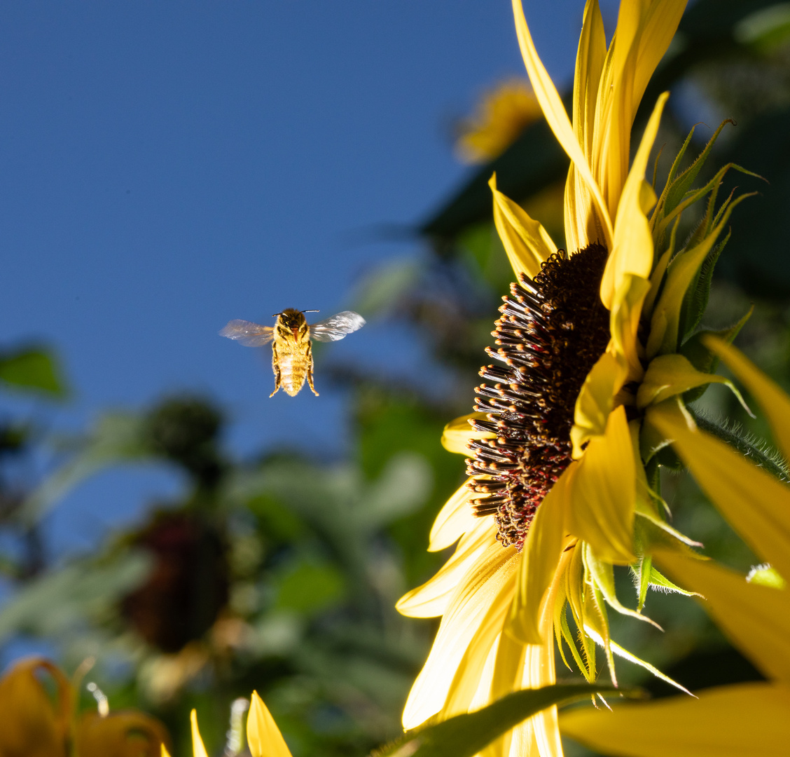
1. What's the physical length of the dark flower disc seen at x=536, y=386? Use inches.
2.0 inches
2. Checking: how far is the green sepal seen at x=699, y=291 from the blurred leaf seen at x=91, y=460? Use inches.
13.5 inches
